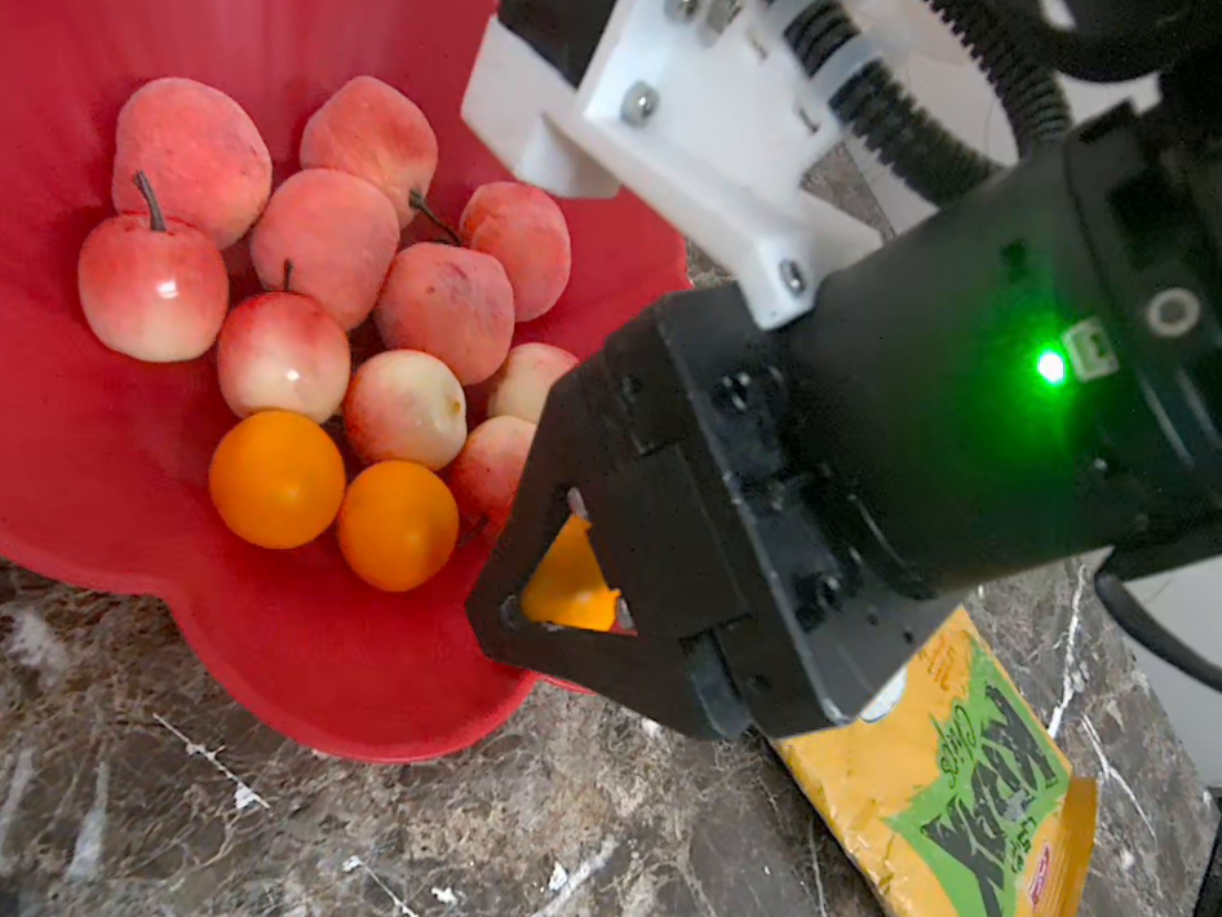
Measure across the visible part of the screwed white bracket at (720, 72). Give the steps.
Physical size: about 4.1 cm
Opposite edges: (642, 199), (763, 5)
Size in the image = sqrt((763 - 642)^2 + (199 - 5)^2) = 229 px
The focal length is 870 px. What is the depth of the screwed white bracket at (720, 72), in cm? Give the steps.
Distance from the camera = focal length * physical size / size in the image = 870 * 4.1 / 229 = 15.6 cm
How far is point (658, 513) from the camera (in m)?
0.14
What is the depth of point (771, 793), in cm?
31.4
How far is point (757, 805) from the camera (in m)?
0.31
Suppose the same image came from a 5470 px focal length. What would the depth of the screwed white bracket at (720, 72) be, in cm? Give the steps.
Distance from the camera = focal length * physical size / size in the image = 5470 * 4.1 / 229 = 97.9 cm
